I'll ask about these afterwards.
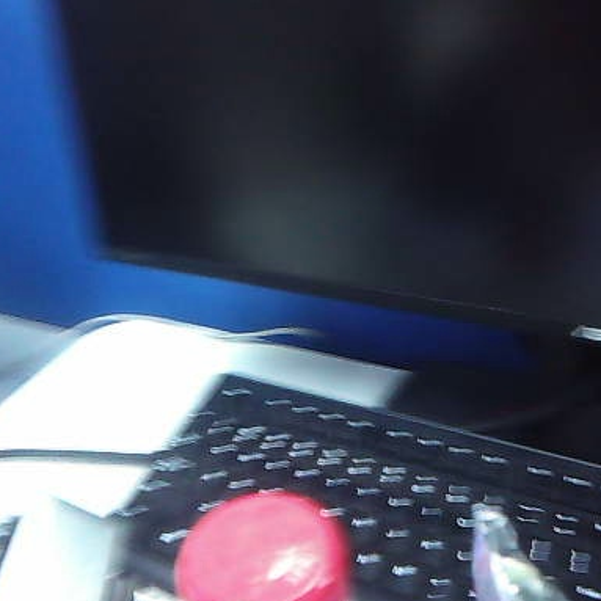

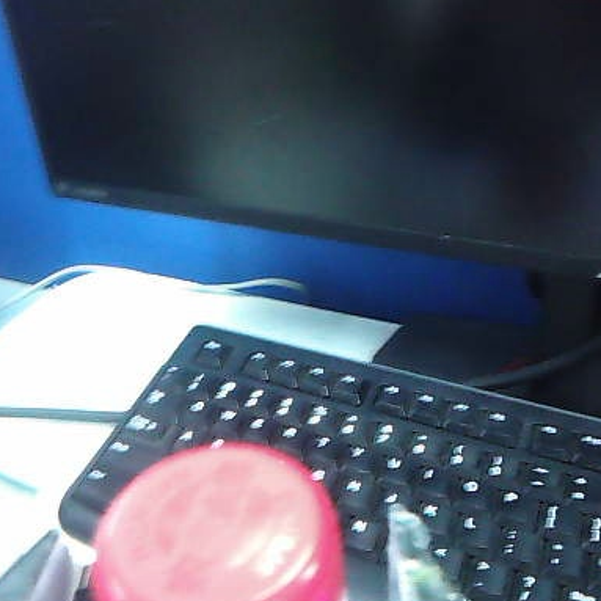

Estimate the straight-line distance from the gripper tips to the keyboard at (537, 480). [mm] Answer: 285 millimetres
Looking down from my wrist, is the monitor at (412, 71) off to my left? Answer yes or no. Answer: No
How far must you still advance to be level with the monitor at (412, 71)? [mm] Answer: 226 millimetres
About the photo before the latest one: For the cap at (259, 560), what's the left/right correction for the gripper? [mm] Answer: 1 millimetre to the right
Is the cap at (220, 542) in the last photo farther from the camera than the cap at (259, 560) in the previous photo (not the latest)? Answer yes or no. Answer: No
